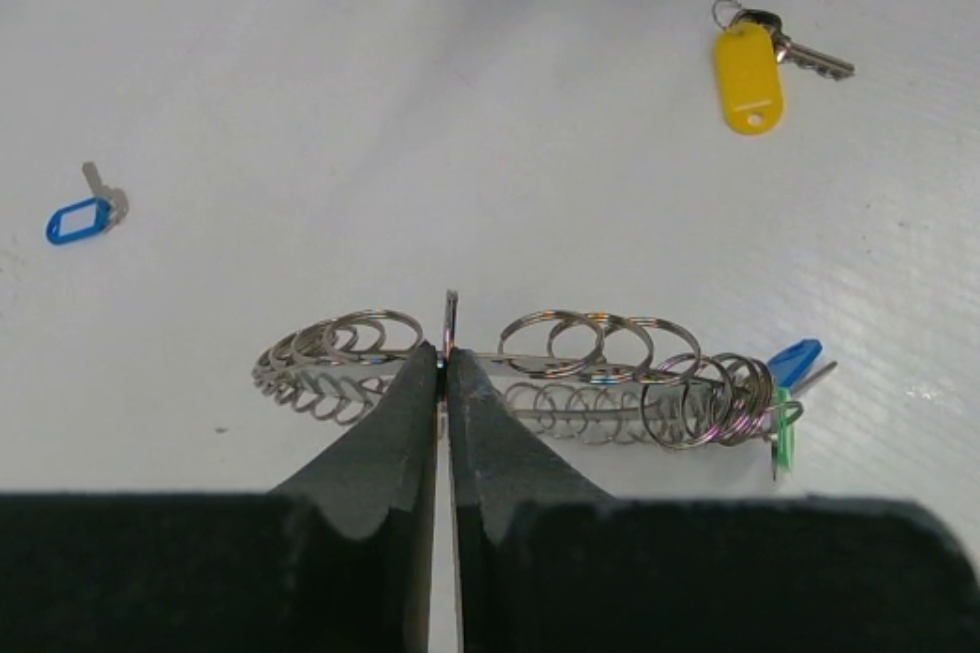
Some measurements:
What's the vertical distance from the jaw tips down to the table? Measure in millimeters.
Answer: Roughly 151 millimeters.
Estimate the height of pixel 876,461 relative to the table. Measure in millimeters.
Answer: Roughly 0 millimeters.
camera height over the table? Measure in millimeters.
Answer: Roughly 287 millimeters.
